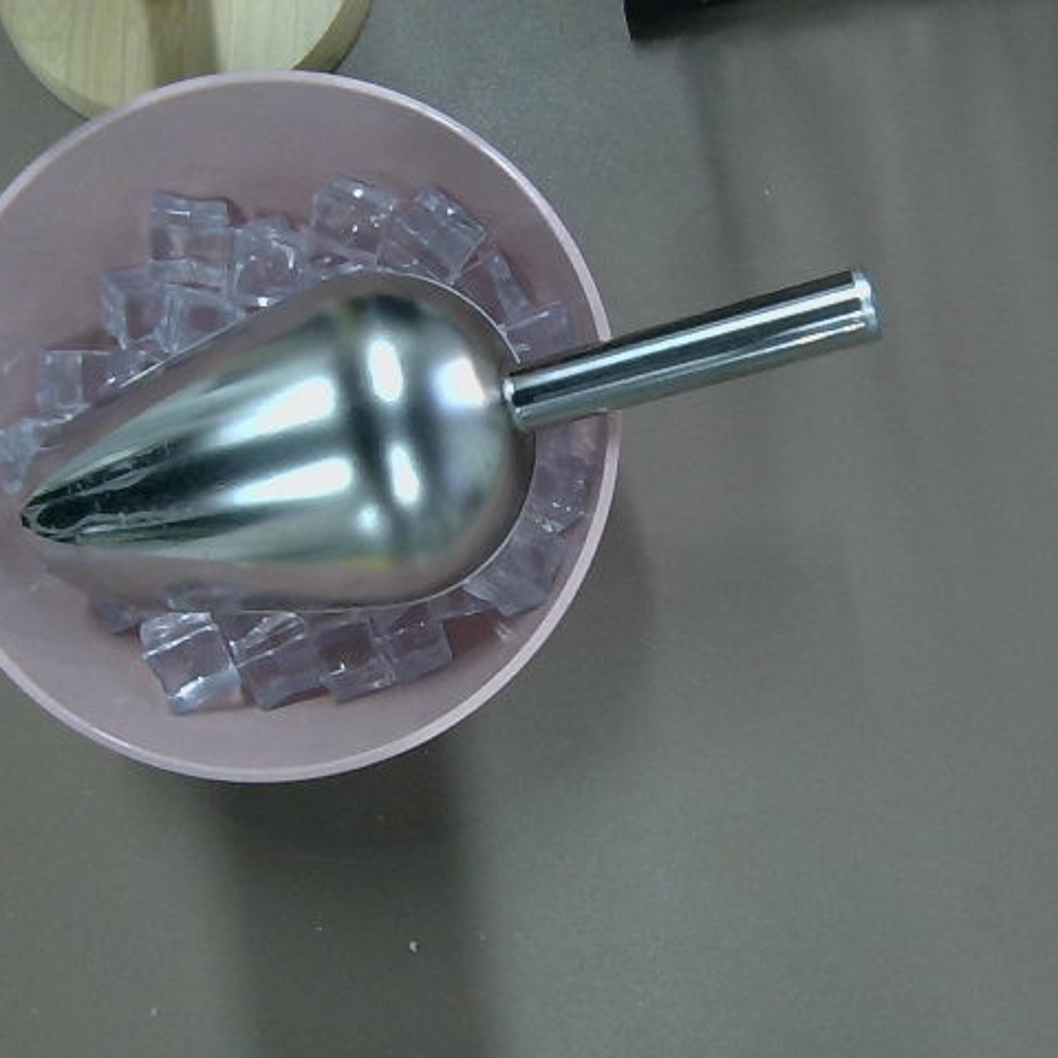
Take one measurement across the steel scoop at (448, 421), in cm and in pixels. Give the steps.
Actual size ≈ 8.2 cm
Endpoints: (444, 289), (453, 587)
Size in the image = sqrt((453 - 444)^2 + (587 - 289)^2) = 298 px
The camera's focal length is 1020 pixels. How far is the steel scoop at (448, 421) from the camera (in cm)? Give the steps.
Depth = focal length * actual size / size in the image = 1020 * 8.2 / 298 = 28.1 cm
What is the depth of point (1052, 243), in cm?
37.2
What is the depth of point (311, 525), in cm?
27.7
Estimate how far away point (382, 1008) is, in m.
0.37
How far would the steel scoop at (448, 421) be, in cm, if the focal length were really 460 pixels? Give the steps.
Depth = focal length * actual size / size in the image = 460 * 8.2 / 298 = 12.7 cm
